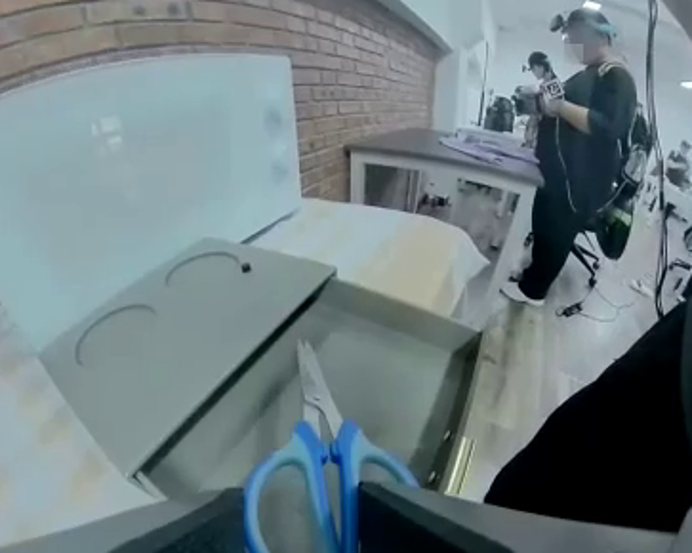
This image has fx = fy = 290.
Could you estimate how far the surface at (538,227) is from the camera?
around 1383 millimetres
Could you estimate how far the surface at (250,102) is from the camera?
around 373 millimetres
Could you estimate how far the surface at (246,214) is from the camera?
around 419 millimetres
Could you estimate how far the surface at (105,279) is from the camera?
around 239 millimetres
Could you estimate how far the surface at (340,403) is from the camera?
around 205 millimetres
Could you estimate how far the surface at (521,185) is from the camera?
around 1013 millimetres
